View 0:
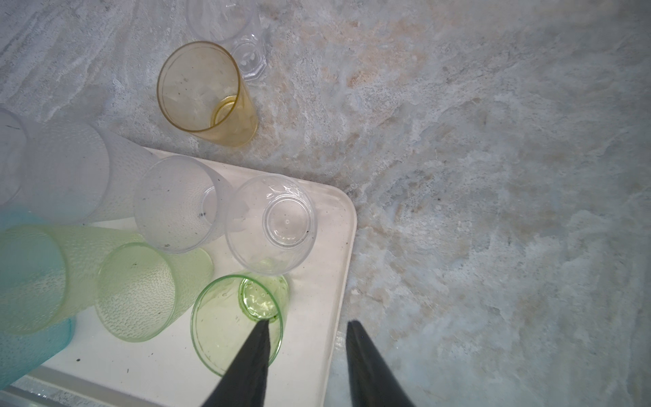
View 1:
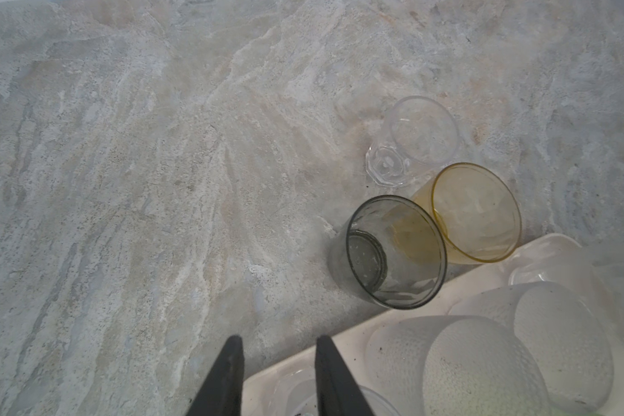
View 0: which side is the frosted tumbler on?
Left
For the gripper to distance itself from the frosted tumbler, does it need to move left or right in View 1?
Left
